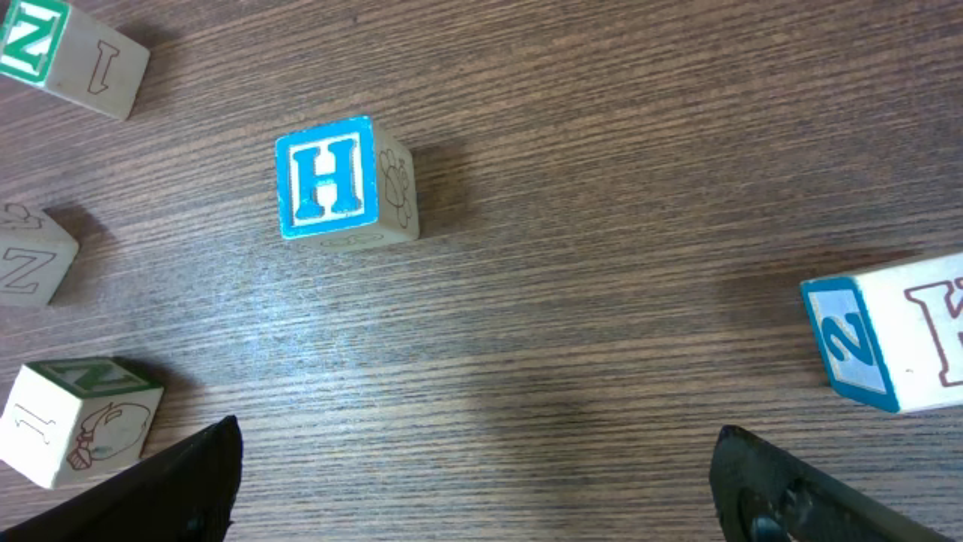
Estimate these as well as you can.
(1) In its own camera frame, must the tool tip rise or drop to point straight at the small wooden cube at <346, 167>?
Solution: Up from the camera's view.
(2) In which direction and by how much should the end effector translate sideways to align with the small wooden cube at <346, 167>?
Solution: Should be 0.035m left.
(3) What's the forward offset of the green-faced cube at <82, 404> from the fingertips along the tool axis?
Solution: Something like 0.045m.
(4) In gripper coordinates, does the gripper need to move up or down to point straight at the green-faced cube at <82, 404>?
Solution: To aim directly at the green-faced cube at <82, 404>, the end effector must shift, in its own frame, down.
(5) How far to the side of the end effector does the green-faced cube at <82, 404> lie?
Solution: Something like 0.122m left.
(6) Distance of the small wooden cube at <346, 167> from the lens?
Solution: The small wooden cube at <346, 167> sits about 0.131m away.
